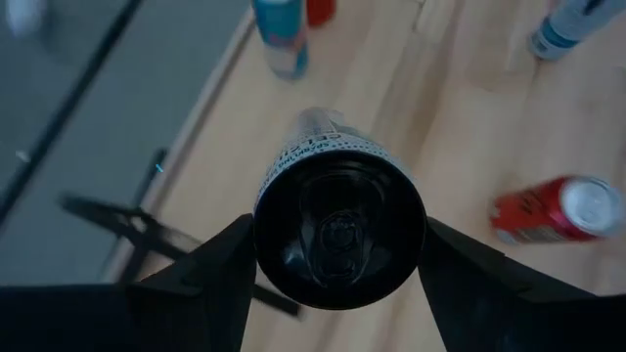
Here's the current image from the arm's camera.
**Depth reading at the spot at x=286, y=172? Round it.**
Approximately 9 cm

**Work out which of the spot at x=156, y=68 and the spot at x=592, y=222 is closer to the camera.**
The spot at x=592, y=222

**Less than 4 cm from the camera: is that where the spot at x=463, y=305 is?**
Nope

**Which is closer to where the photo was taken from, the spot at x=571, y=68 or the spot at x=603, y=283?**
The spot at x=603, y=283

**Q: distance between the spot at x=571, y=68 and the spot at x=603, y=283? Round it.**
Approximately 29 cm

**i need the depth for the spot at x=561, y=73
Round it.**
Approximately 45 cm

